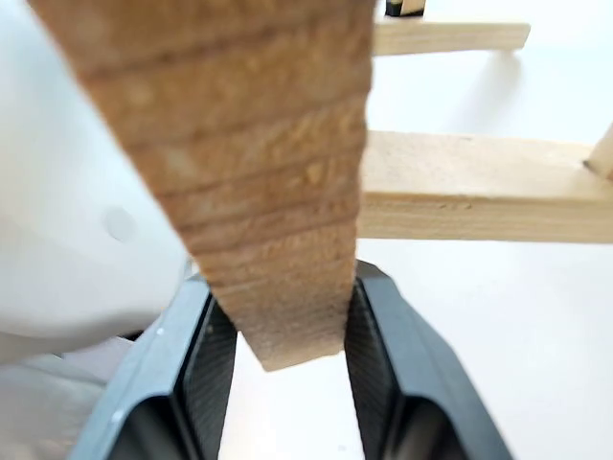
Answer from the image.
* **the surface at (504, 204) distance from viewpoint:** 0.082 meters.
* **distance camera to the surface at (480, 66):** 0.238 meters.
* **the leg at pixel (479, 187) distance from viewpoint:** 0.082 meters.
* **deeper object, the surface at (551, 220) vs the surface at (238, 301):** The surface at (551, 220).
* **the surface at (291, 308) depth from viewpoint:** 0.071 meters.
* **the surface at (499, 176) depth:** 0.085 meters.
